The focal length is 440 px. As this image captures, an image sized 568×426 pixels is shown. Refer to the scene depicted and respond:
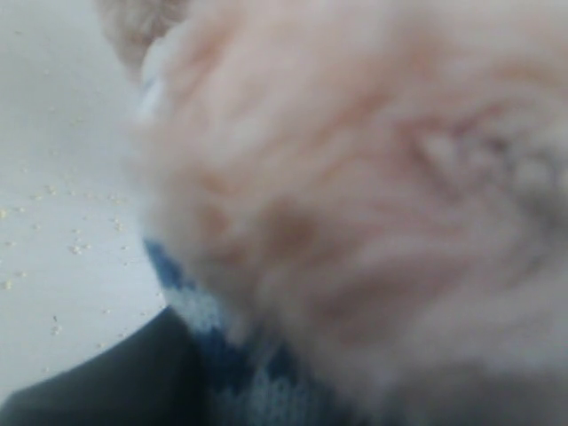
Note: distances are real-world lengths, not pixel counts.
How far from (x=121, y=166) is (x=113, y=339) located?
0.085 m

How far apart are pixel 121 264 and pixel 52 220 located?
0.040 m

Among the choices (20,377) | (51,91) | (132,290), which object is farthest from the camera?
(132,290)

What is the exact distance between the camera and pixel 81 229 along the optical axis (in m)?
0.204

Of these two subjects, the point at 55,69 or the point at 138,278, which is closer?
the point at 55,69

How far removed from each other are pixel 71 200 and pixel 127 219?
1.21 inches

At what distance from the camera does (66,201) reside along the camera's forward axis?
0.200 meters

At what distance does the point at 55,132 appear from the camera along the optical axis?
200 millimetres

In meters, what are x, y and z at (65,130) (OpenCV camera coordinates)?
(-0.101, -0.029, 0.204)

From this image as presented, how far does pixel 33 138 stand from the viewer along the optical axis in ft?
0.628

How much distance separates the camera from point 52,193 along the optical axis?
19.5 cm

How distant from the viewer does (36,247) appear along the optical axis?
0.186 m

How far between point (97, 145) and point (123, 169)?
1.8 centimetres

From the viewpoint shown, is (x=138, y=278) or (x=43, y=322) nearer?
(x=43, y=322)

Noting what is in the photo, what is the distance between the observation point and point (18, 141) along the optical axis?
0.186 meters

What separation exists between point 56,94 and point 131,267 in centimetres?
9.0

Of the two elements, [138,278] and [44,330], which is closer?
[44,330]

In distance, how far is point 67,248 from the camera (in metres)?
0.197

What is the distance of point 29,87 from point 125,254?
0.088 m

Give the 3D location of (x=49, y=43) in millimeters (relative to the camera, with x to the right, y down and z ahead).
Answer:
(-108, -69, 204)

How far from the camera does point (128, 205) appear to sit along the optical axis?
0.227m

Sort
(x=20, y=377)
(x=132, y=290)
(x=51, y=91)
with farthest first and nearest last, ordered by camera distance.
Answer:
1. (x=132, y=290)
2. (x=51, y=91)
3. (x=20, y=377)

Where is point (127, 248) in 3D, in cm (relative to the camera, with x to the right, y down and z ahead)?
(-7.9, 2.8, 22.3)
